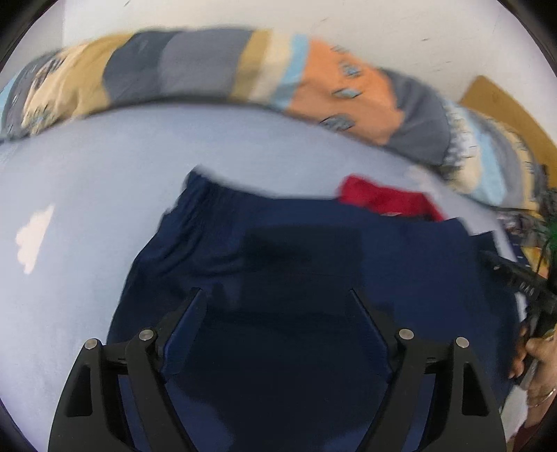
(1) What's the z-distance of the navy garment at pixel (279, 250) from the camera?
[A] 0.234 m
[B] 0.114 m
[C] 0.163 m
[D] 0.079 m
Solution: C
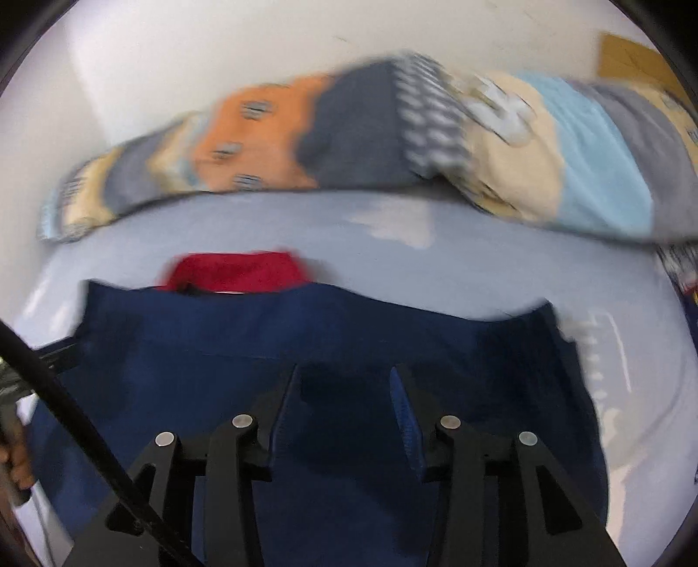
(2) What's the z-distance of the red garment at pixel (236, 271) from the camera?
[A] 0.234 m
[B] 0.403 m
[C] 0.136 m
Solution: A
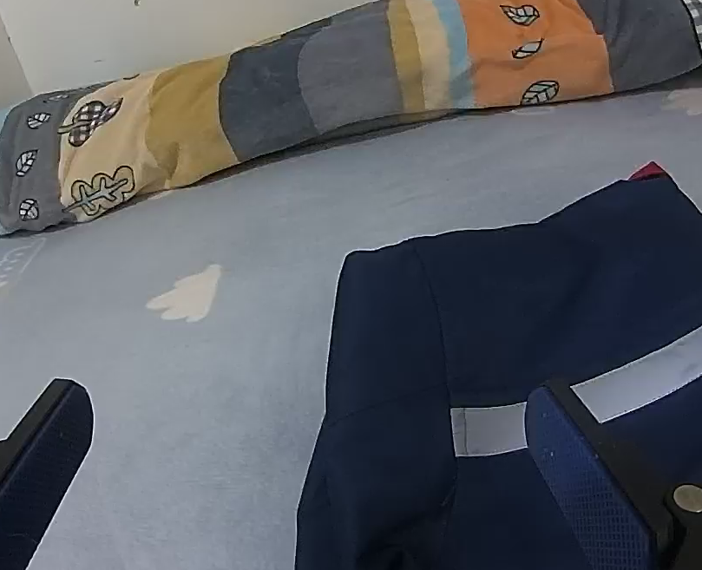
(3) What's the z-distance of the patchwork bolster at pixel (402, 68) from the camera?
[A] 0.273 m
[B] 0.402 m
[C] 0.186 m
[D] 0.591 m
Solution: D
